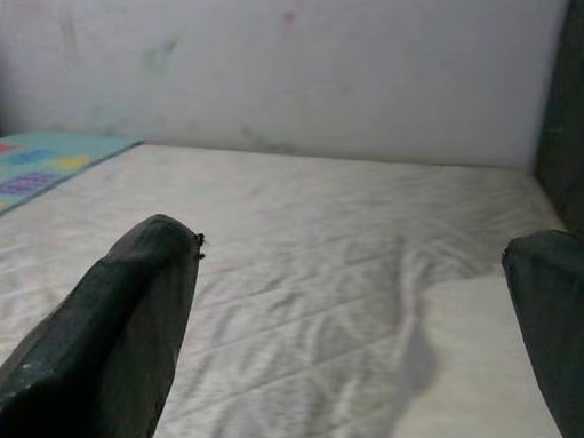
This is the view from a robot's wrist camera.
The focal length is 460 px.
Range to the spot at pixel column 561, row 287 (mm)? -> 77 mm.
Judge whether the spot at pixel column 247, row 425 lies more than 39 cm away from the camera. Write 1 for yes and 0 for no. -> 1
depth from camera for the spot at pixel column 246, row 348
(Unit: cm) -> 67.0 cm.
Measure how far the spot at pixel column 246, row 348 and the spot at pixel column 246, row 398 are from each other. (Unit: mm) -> 93 mm.
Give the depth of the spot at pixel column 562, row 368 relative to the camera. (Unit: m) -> 0.079 m.
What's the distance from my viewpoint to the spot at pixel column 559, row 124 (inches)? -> 41.5 in.
